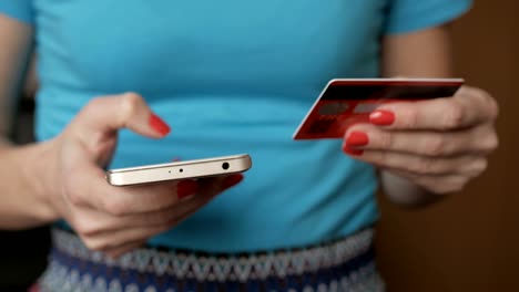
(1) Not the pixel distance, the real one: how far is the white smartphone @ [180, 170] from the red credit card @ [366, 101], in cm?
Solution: 11.0
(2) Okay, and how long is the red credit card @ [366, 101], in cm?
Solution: 8.8
